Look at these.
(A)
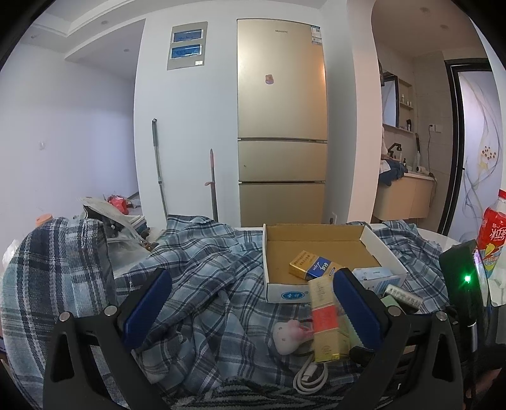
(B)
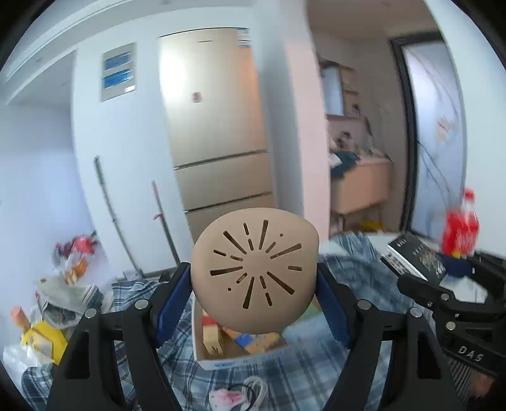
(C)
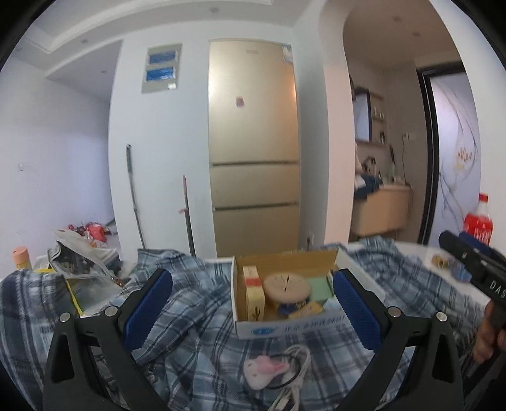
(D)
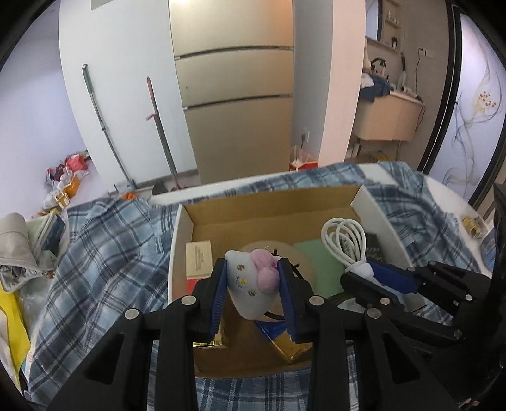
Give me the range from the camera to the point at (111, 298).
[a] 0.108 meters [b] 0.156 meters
[b] 0.156 meters
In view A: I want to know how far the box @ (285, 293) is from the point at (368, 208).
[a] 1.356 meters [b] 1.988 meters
[a] 1.356 meters
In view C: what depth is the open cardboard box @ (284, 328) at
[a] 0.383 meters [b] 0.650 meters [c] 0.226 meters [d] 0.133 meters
[c] 0.226 meters
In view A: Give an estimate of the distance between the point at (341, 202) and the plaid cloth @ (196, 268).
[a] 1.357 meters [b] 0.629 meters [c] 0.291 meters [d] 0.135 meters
[a] 1.357 meters
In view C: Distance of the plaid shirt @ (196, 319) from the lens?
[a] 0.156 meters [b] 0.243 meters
[b] 0.243 meters
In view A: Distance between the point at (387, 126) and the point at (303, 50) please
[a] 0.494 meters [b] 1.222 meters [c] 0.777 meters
[b] 1.222 meters
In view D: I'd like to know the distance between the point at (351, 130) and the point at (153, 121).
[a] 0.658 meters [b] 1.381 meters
[b] 1.381 meters
